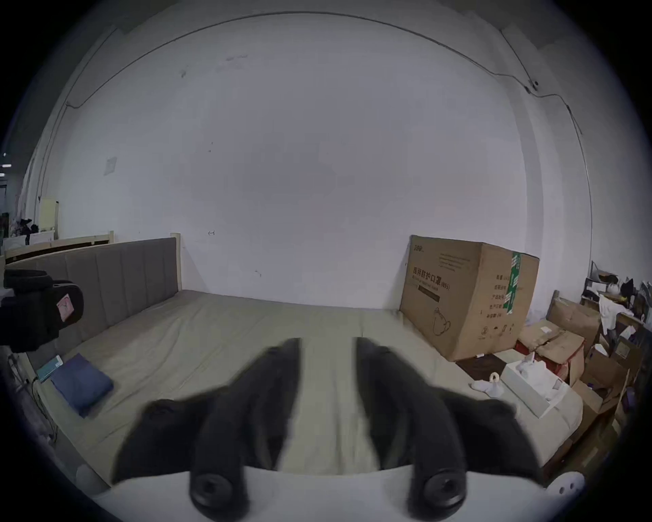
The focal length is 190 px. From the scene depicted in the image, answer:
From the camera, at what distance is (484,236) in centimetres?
108.1

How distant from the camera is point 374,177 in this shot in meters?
1.05

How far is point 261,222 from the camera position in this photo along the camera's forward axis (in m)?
1.07

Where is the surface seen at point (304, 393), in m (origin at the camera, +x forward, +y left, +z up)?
(0.459, 0.060, -0.369)

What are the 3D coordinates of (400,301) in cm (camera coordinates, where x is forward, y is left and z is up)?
(119.2, -49.3, -26.6)

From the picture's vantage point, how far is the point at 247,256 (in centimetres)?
110.2

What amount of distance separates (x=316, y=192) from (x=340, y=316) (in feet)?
2.33

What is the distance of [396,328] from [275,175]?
107.5cm

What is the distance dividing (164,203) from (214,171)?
456 millimetres

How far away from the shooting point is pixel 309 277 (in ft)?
3.73

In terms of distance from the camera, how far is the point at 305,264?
1.12 meters

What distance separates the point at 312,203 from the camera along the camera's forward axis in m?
1.07

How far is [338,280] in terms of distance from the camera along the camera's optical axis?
1148 millimetres

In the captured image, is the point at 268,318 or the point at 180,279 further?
the point at 180,279

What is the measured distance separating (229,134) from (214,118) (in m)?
0.21

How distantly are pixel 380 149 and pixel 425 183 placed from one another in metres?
0.35

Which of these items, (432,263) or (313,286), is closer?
(432,263)

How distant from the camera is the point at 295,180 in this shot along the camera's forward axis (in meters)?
1.04

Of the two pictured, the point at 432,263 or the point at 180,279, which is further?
the point at 180,279

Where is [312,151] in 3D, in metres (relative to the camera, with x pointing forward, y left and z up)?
(1.014, 0.078, 0.644)

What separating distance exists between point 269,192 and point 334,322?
31.87 inches
